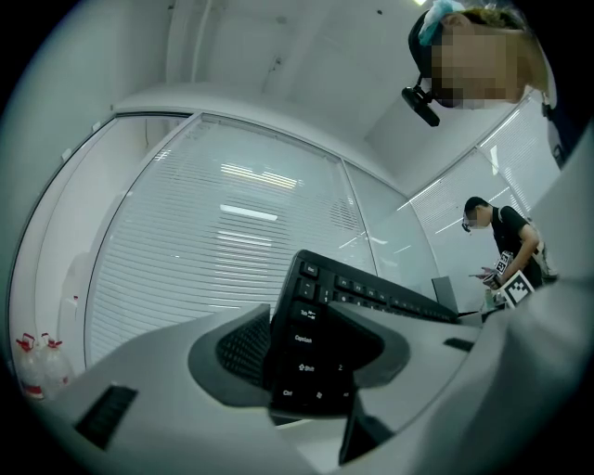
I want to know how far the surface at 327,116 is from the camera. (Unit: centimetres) Approximately 159.6 centimetres
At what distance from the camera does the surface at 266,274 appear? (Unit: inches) Approximately 17.7 inches
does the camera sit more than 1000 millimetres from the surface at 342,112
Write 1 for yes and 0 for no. 1
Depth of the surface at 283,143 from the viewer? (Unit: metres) Approximately 0.910 metres
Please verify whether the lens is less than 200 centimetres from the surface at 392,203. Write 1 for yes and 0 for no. 1
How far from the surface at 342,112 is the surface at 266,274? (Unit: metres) Approximately 2.341 metres
